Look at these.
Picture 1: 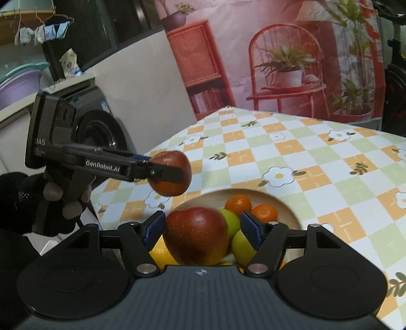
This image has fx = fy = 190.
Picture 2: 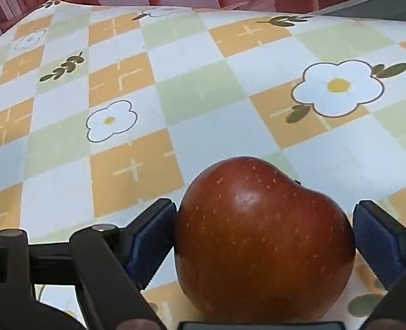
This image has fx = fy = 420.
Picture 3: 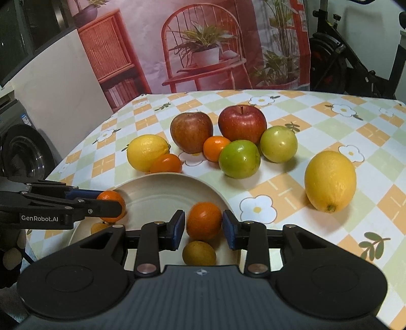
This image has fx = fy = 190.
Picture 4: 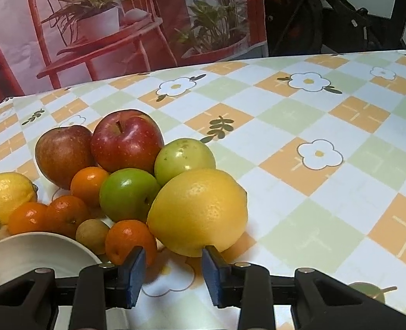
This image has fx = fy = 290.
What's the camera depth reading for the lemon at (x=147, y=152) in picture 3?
254 mm.
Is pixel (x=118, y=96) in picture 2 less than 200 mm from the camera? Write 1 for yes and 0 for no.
0
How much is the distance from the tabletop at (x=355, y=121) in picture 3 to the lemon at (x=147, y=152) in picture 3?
The distance is about 359 mm.
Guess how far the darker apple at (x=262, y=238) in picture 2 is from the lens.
I'd estimate 118 mm.
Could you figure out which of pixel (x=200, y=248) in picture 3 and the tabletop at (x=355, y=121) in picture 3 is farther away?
the tabletop at (x=355, y=121) in picture 3
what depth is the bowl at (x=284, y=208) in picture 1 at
The bowl at (x=284, y=208) in picture 1 sits about 218 mm away.
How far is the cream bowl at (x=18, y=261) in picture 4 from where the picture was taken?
About 198 mm from the camera.
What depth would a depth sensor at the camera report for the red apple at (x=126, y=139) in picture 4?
Estimated at 231 mm.
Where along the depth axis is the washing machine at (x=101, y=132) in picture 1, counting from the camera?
Its depth is about 1178 mm.
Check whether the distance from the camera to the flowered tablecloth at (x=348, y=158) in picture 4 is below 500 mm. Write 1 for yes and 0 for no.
1
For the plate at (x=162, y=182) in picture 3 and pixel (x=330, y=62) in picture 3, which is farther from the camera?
The more distant is pixel (x=330, y=62) in picture 3.
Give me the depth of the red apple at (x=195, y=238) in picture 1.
Roughly 116 mm.
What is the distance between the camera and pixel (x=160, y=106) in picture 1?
It's 1256 mm away.
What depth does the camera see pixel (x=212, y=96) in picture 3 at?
Depth: 457 mm.
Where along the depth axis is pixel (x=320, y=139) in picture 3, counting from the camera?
Its depth is about 244 mm.
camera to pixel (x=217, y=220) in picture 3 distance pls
It's about 142 mm away.
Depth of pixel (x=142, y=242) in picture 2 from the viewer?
The depth is 112 mm.
